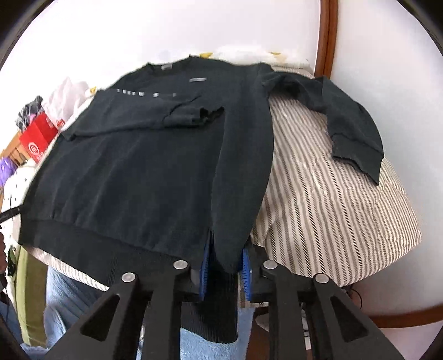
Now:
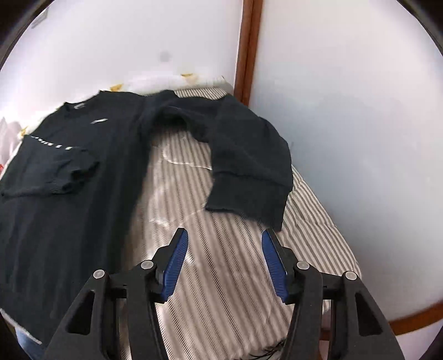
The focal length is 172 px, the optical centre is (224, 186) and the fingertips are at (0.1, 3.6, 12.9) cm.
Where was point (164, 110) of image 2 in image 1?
[285, 77]
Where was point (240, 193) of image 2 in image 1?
[355, 150]
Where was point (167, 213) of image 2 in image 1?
[301, 156]
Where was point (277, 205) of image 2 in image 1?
[376, 166]
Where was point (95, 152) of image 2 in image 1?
[209, 100]
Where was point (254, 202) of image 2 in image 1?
[365, 158]
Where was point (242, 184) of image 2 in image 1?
[356, 144]
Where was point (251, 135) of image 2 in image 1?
[352, 111]
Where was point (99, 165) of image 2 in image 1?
[223, 109]
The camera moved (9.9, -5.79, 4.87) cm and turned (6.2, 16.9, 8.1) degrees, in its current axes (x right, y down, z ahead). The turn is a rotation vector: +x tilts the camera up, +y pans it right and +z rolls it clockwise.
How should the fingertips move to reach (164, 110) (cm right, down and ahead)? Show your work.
Same point in image 1: (285, 77)
Lens distortion: too large to triangulate
Depth ≈ 28.5 cm
Right of the camera ≈ -11.2 cm
Down from the camera ≈ -14.3 cm
From the fingertips = (right, down, depth) - fingertips = (-11.2, -14.3, 28.5) - (0.1, 3.6, 12.9) = (-11.3, -17.9, 15.6) cm
Is that point where the fingertips would close? no
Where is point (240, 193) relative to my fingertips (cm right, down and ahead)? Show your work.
Same point in image 1: (355, 150)
Lens distortion: too large to triangulate
Depth ≈ 19.4 cm
Right of the camera = (x - centre x) × depth / focal length = (240 - 224) × 19.4 / 172 = 1.8 cm
Down from the camera = (y - centre y) × depth / focal length = (193 - 186) × 19.4 / 172 = 0.8 cm
From the fingertips = (right, down, depth) - fingertips = (1.8, 0.8, 19.4) - (0.1, 3.6, 12.9) = (1.7, -2.8, 6.5) cm
Is that point where the fingertips would close? no
